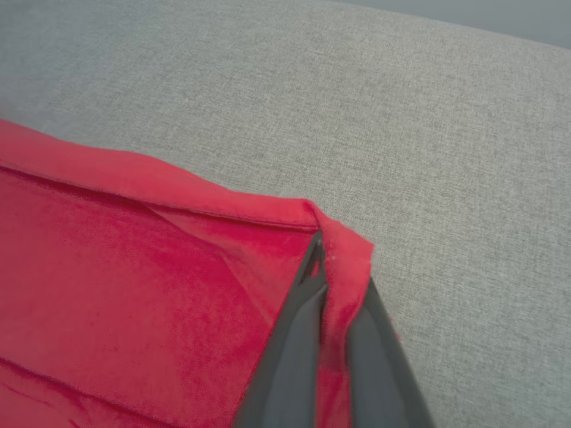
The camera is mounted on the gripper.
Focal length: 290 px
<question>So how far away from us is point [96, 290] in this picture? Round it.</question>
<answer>About 16 cm.</answer>
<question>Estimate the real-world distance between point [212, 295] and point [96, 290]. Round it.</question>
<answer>I'd say 6 cm.</answer>
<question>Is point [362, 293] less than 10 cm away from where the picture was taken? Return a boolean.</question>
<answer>true</answer>
